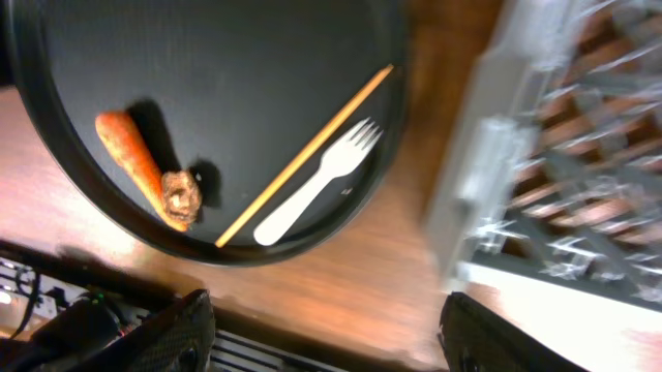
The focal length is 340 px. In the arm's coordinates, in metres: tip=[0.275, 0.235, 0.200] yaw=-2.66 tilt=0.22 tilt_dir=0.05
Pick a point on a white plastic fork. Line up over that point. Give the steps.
White plastic fork: at (348, 151)
Spot straight below the gripper: (376, 151)
Error right in the image ≈ -0.024 m
Error up in the image ≈ -0.002 m
Image right, in the arm's axes = (cos(yaw), sin(yaw)) = (cos(-2.66), sin(-2.66)) = (-0.886, -0.463)
Image up, in the arm's axes = (-sin(yaw), cos(yaw)) = (0.463, -0.886)
Move = error right × image right + error up × image up = -0.024 × (-0.886, -0.463) + (-0.002) × (0.463, -0.886) = (0.020, 0.013) m
Target = tip + move = (0.275, 0.235) + (0.020, 0.013) = (0.295, 0.248) m
Length of the move = √(0.020² + 0.013²) = 0.024 m
Lined up before moving (within 0.02 m)? 0.024 ≥ 0.02, so no
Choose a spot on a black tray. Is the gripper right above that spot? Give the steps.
Black tray: at (231, 73)
Spot straight below the gripper: (376, 151)
Error right in the image ≈ -0.127 m
Error up in the image ≈ 0.059 m
Image right, in the arm's axes = (cos(yaw), sin(yaw)) = (cos(-2.66), sin(-2.66)) = (-0.886, -0.463)
Image up, in the arm's axes = (-sin(yaw), cos(yaw)) = (0.463, -0.886)
Move = error right × image right + error up × image up = -0.127 × (-0.886, -0.463) + 0.059 × (0.463, -0.886) = (0.140, 0.007) m
Target = tip + move = (0.275, 0.235) + (0.140, 0.007) = (0.415, 0.242) m
Length of the move = √(0.140² + 0.007²) = 0.140 m
Lined up (within 0.02 m)? 0.140 ≥ 0.02, so no
